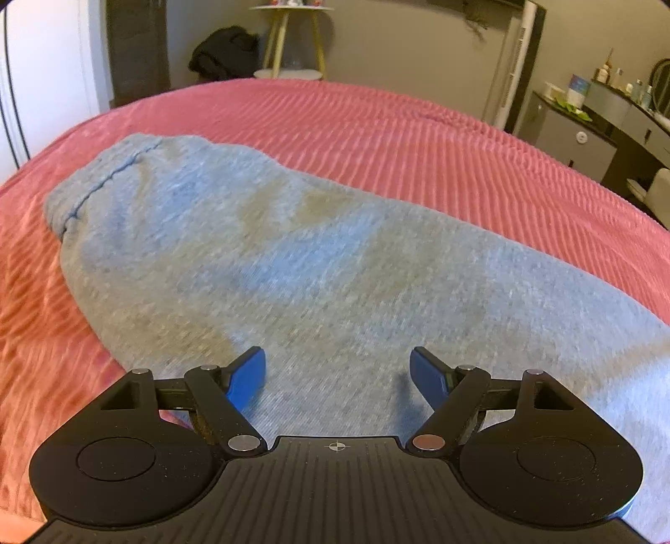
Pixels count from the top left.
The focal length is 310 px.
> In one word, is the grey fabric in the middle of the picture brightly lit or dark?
Bright
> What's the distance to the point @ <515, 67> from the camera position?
About 103.2 cm.
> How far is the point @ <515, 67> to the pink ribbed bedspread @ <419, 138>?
About 124.9 cm.
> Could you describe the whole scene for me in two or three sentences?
A grey piece of fabric lies across a pink ribbed cover, with a dark gripper reaching in from the bottom of the view. Behind it, a small round table with wooden legs stands against a plain wall with a dark bundle beside it. On the right, a grey vanity or desk with drawers holds bottles and other small items.
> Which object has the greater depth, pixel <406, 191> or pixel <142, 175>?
Pixel <406, 191>.
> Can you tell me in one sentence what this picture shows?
A black two-fingered gripper with blue pads is held over a grey cloth spread on a pink ribbed bed cover in a room.
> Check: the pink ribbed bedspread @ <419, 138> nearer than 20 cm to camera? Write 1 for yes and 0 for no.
0
